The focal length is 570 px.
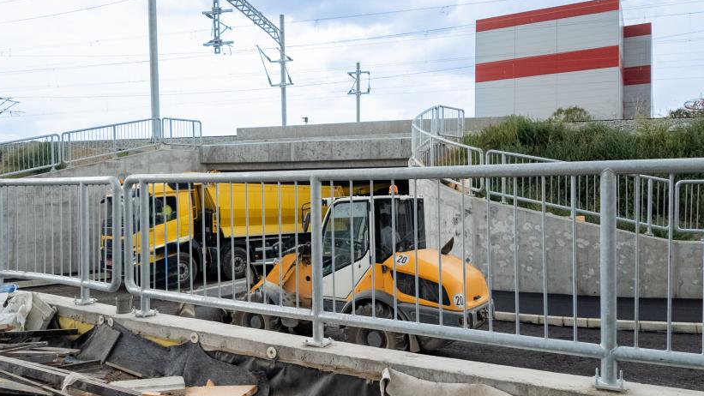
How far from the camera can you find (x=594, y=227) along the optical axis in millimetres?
8908

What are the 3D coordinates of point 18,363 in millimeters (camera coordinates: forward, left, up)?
(4196, 2420, -1199)

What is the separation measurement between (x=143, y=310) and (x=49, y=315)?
48.0 inches

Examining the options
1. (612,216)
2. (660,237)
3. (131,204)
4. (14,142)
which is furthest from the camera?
(14,142)

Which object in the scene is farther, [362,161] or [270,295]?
[362,161]

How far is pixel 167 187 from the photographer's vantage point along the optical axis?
18.5 ft

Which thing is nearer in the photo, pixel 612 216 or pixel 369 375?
pixel 612 216

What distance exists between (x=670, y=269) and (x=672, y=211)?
447 mm

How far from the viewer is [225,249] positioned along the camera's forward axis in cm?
1127

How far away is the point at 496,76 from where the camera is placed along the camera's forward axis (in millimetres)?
34864

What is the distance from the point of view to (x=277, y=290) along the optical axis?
19.0 feet

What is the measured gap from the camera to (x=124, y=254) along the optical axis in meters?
5.11

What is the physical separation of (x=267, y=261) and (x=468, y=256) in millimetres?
3108

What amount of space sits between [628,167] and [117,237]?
414 cm

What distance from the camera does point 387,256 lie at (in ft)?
17.6

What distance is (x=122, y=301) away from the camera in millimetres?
5152

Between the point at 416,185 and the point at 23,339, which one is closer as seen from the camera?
the point at 416,185

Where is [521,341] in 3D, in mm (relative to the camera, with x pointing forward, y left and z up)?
(3168, -950, -803)

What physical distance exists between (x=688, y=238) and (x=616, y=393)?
7.80m

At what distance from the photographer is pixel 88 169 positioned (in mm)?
16725

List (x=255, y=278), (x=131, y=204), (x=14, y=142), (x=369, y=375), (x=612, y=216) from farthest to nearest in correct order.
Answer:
1. (x=14, y=142)
2. (x=255, y=278)
3. (x=131, y=204)
4. (x=369, y=375)
5. (x=612, y=216)

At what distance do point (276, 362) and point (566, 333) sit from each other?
4.04 metres

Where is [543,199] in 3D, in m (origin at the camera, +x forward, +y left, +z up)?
(3.20, -1.08, -0.01)
